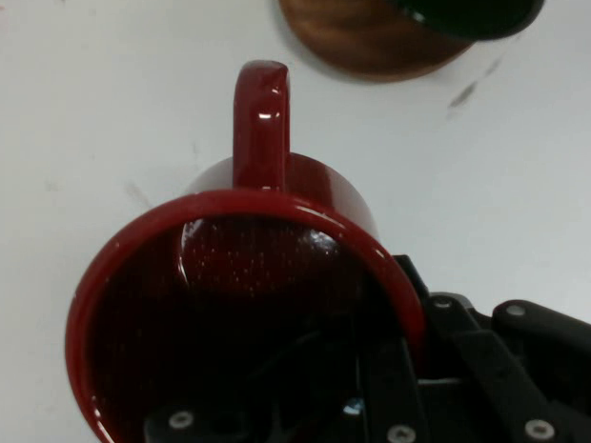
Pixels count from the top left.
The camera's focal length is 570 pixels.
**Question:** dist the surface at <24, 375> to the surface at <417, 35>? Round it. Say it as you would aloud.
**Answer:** Thirteen inches.

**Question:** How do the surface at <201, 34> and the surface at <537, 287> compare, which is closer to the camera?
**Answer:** The surface at <537, 287>.

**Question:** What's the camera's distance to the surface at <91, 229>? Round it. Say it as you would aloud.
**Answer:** Fifteen inches.

